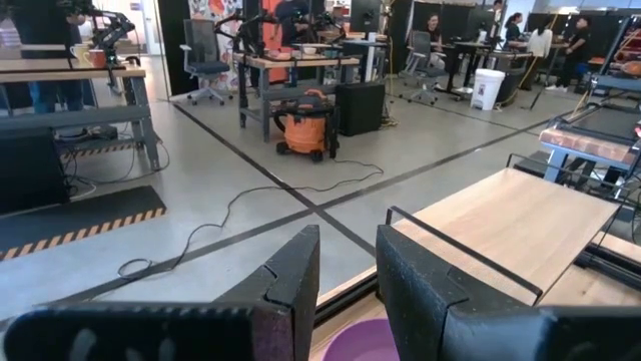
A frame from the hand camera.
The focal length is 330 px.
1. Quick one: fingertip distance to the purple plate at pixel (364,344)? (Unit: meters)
Roughly 0.404 m.
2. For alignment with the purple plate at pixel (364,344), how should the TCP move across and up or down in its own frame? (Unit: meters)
Right: 0.047 m, then down: 0.311 m.
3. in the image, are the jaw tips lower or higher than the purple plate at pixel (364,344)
Higher.
